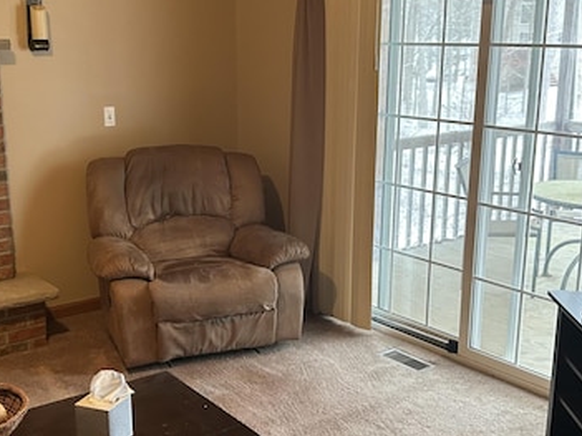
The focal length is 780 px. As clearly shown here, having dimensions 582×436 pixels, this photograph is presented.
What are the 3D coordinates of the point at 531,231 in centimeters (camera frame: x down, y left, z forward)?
(6, -109, 350)

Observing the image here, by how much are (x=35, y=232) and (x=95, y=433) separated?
240 cm

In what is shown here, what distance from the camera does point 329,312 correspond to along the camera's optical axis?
4401 millimetres

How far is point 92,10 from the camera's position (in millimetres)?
4280

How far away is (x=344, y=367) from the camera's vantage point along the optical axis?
3745 millimetres

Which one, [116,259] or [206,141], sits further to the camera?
[206,141]

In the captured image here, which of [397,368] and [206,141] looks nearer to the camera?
[397,368]

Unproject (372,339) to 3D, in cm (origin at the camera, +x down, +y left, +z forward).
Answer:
(64, -43, 411)

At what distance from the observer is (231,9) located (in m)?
4.85

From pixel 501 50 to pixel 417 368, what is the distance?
5.04 feet

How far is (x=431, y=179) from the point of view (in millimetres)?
3912

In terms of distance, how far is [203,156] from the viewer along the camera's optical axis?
14.3 feet

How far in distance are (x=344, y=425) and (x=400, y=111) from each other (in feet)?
5.45

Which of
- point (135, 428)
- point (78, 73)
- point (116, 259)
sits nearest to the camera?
point (135, 428)

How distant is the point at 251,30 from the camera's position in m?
4.78

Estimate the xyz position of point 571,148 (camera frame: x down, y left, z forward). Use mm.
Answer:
(-294, -1183, 3269)

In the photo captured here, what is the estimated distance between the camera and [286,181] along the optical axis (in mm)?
4674

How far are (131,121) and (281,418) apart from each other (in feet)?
6.99

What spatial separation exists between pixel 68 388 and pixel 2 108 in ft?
4.97

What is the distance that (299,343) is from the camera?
13.2 feet

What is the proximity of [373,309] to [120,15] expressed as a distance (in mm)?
2187

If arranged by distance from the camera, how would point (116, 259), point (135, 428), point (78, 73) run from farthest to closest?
1. point (78, 73)
2. point (116, 259)
3. point (135, 428)

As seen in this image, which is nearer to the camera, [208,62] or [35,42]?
[35,42]
